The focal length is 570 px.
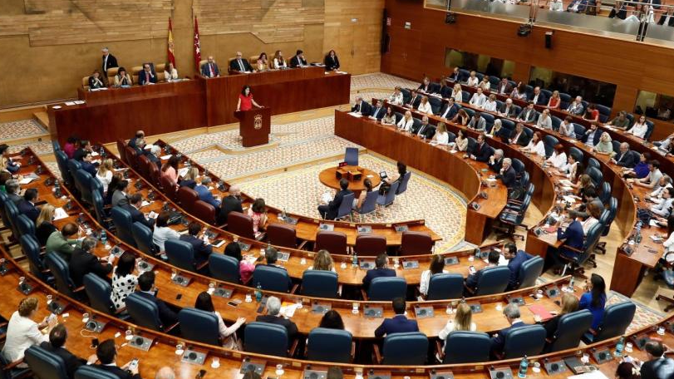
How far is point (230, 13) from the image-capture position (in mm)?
19062

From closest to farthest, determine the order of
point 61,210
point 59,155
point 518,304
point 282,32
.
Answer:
point 518,304, point 61,210, point 59,155, point 282,32

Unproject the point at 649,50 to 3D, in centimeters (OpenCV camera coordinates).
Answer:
(876, -390, 1586)

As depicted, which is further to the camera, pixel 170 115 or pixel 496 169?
pixel 170 115

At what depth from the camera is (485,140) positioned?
1401 centimetres

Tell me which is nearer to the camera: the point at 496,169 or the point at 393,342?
the point at 393,342

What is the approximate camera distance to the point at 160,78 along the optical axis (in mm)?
17786

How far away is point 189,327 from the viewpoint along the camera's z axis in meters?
6.66

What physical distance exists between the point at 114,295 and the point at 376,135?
9722 millimetres

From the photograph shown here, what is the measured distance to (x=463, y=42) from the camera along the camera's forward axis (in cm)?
2125

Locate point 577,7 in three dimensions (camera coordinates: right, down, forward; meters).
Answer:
(7.55, -5.70, 17.80)

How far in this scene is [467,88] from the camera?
732 inches

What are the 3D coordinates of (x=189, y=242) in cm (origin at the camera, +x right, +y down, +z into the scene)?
(-217, 77, 849)

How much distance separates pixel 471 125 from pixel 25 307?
11805 millimetres

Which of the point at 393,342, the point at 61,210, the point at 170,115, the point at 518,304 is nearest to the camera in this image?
the point at 393,342

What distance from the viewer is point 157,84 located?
16.0 metres

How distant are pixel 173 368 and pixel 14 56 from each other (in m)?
13.0

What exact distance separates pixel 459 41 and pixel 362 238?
14.5 meters

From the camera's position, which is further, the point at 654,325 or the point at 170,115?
the point at 170,115

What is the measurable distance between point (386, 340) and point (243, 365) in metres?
1.57

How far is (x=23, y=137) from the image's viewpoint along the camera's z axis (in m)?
14.9

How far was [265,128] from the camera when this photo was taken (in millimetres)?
15937

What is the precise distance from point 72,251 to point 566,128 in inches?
463
